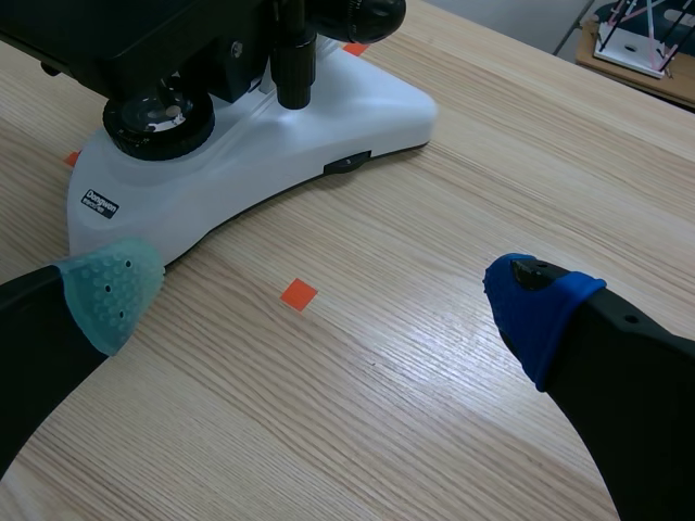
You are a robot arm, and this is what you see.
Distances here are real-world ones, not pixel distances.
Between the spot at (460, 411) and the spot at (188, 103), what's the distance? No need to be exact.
26cm
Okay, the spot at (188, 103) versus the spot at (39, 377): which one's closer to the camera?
the spot at (39, 377)
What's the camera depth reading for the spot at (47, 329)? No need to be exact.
9cm
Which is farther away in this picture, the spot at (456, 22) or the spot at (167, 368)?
the spot at (456, 22)
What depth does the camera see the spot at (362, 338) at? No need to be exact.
29cm
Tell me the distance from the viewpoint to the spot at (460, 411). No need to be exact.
27cm
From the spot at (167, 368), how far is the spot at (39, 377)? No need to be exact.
19cm
